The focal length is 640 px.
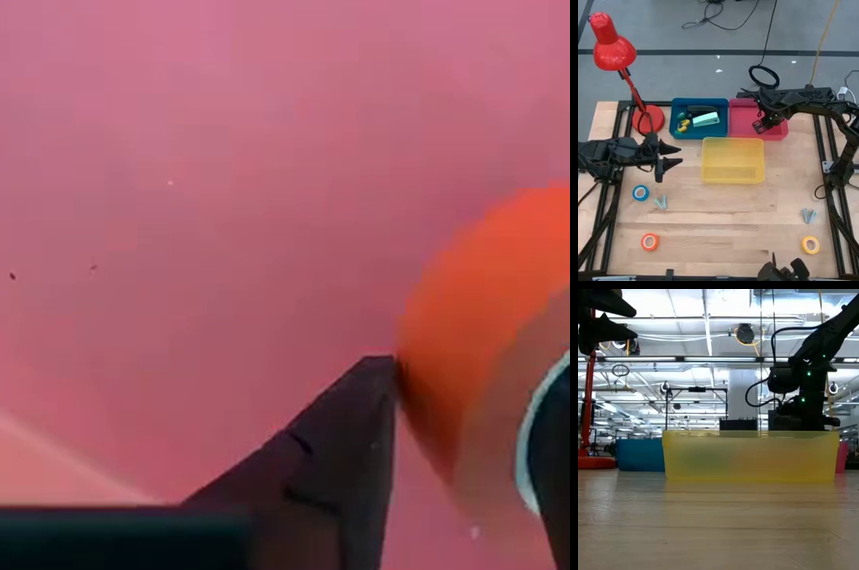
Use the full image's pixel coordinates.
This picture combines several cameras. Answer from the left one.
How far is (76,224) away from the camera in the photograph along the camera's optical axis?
0.14m

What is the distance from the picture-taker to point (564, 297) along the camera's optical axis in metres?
0.08

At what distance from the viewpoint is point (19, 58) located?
0.461 feet

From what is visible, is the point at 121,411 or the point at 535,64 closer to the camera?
the point at 535,64

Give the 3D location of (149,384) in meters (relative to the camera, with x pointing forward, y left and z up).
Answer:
(0.148, 0.029, -0.022)

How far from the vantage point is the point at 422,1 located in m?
0.13

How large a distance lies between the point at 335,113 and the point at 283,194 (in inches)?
0.80

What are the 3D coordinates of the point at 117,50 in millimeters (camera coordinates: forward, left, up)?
(138, 34, 49)

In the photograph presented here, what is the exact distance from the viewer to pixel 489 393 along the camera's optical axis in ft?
0.28

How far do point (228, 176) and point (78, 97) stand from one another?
0.114 ft

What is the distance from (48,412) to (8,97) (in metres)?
0.07

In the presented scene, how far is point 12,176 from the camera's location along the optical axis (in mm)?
144

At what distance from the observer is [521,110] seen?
13.0 centimetres

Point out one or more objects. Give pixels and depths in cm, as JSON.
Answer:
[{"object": "red tape roll", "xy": [550, 331], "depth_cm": 8.5}]

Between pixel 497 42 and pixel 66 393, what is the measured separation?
0.12 metres

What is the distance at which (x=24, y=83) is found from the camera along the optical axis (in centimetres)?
14.1

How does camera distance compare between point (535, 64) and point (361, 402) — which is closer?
point (361, 402)

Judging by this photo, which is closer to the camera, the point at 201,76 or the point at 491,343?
the point at 491,343
